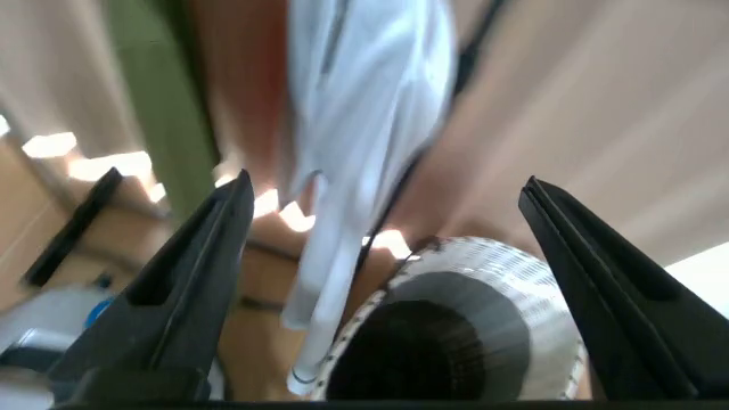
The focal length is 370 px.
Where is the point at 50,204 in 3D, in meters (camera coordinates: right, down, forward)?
(-0.836, -0.002, 0.977)

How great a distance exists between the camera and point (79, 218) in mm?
981

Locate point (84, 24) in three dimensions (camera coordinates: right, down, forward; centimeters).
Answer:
(-49.8, -32.5, 65.3)

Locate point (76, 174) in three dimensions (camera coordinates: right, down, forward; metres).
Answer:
(-0.800, -0.085, 1.022)

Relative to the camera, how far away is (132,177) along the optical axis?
41.46 inches

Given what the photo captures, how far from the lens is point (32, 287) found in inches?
35.08

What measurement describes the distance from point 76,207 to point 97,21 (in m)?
0.561

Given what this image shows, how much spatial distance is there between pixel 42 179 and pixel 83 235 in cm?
20.6

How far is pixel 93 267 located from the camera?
37.05 inches

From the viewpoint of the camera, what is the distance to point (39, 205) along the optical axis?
0.969 meters

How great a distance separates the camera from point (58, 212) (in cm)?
97.3

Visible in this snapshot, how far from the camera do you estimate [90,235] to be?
3.181ft

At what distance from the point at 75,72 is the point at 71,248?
0.457 meters

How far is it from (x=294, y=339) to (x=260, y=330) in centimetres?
9.0

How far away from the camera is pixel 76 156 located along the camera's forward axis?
3.418 ft

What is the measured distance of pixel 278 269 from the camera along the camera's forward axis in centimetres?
100.2
